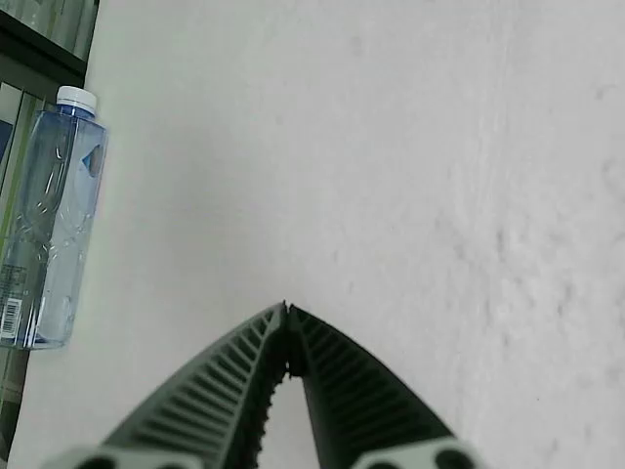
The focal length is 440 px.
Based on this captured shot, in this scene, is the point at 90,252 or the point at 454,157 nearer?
the point at 454,157

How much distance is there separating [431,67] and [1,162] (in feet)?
1.383

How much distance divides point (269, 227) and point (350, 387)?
0.268 meters

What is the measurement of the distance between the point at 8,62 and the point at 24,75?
20mm

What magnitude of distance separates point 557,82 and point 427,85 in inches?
3.40

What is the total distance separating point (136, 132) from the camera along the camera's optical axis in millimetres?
420

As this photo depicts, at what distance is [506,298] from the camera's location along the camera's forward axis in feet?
0.959

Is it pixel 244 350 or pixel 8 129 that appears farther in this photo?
pixel 8 129

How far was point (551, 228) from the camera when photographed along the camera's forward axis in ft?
0.950

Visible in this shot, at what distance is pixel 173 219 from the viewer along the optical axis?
0.390 meters

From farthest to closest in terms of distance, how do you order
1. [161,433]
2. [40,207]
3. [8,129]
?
[8,129] → [40,207] → [161,433]

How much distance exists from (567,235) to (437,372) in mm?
123

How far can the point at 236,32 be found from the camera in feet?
1.305

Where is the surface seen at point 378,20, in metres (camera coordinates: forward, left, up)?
(0.353, -0.052, 0.170)

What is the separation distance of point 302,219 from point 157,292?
146 millimetres

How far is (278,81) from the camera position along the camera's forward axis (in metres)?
0.375

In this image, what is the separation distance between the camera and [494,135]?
1.016ft

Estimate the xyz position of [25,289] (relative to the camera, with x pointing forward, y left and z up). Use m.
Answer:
(0.369, 0.239, -0.046)

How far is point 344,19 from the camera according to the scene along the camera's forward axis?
14.31 inches

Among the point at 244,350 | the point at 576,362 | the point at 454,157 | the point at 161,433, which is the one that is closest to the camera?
the point at 161,433

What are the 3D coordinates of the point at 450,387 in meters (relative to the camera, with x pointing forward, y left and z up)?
(0.296, -0.092, -0.102)

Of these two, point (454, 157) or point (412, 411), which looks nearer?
point (412, 411)

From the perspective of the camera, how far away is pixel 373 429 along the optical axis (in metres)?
0.085
